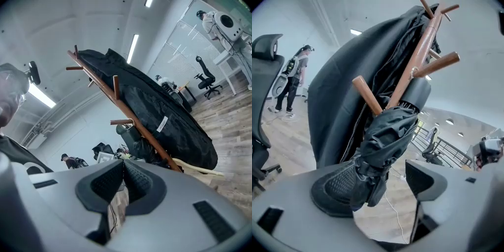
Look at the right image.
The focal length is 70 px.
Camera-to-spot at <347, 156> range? approximately 21.0 centimeters
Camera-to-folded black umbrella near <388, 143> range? approximately 11.8 centimeters
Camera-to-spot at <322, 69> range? approximately 13.9 centimeters
